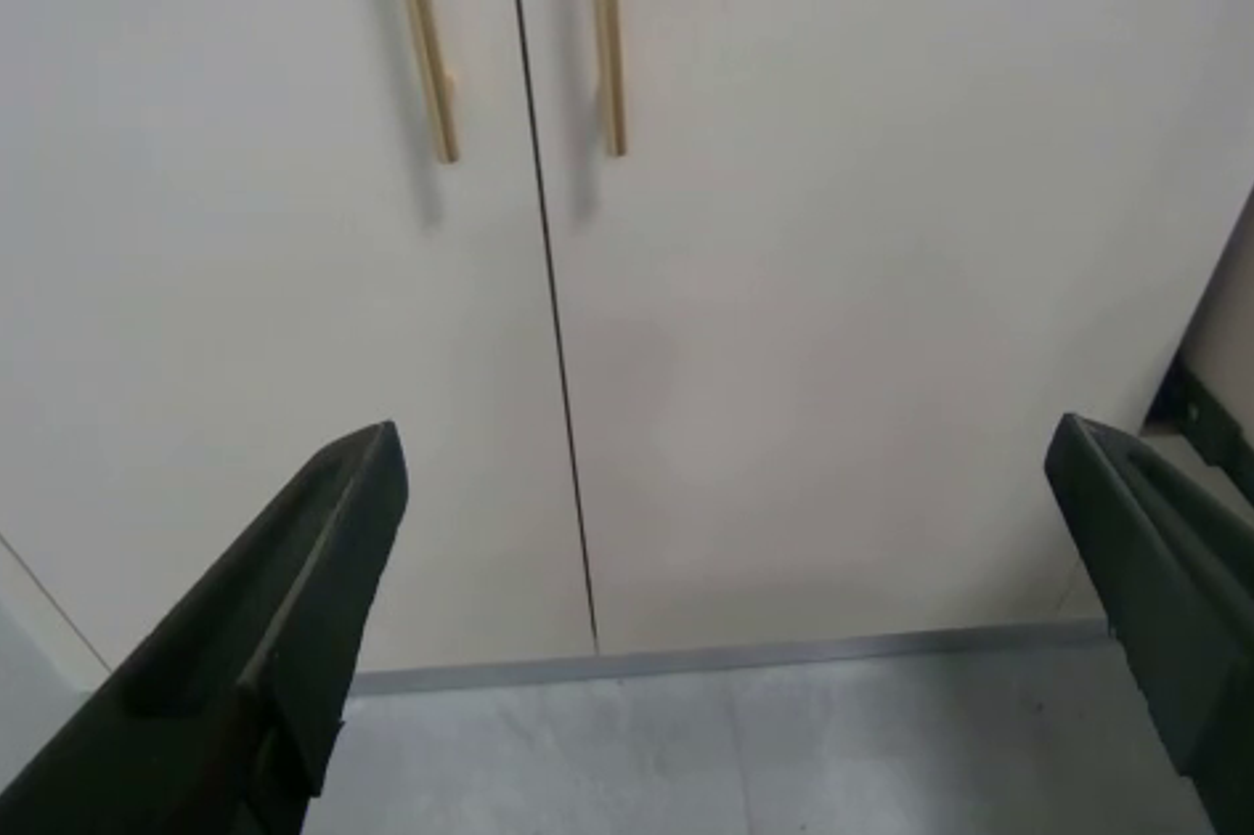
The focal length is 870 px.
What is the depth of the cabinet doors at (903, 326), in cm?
56.3
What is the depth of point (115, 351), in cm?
49.1
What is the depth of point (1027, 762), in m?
0.784
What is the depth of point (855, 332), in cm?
53.6
